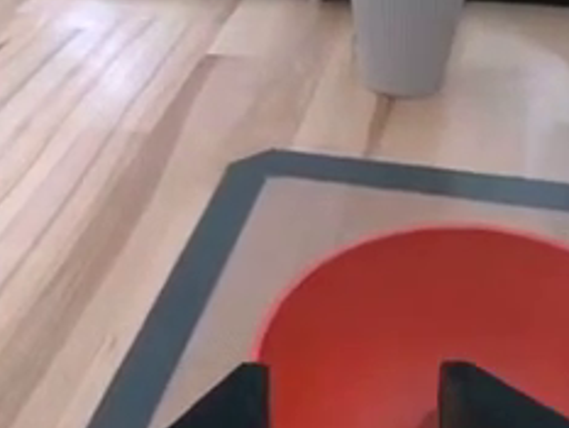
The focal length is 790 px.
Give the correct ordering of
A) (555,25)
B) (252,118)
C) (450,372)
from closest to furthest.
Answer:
1. (450,372)
2. (252,118)
3. (555,25)

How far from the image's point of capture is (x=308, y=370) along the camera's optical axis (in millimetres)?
300

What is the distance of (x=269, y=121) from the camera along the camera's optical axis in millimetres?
520

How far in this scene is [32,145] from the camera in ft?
1.678

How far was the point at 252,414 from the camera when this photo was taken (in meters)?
0.087

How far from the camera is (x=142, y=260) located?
1.381 ft

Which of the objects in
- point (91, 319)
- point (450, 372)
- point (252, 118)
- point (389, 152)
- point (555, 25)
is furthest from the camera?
point (555, 25)

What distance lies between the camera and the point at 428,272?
324 mm

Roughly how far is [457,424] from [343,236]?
1.100 ft

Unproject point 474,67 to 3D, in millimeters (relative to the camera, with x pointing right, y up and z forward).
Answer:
(133, 102, 559)

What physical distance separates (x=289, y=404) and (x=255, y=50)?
36.6 cm

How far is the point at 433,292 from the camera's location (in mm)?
327

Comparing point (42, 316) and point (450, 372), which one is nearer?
point (450, 372)

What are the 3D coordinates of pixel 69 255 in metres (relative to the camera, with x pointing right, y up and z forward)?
(-0.116, -0.023, 0.428)

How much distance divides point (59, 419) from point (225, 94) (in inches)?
10.77

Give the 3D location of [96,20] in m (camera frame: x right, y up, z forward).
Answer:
(-0.151, 0.154, 0.647)

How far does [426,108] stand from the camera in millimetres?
520

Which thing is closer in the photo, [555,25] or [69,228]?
[69,228]

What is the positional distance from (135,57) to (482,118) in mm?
258

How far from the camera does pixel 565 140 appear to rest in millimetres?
485

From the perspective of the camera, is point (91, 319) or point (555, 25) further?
point (555, 25)

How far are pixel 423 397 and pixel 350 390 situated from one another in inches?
1.37

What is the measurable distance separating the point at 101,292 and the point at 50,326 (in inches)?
1.24
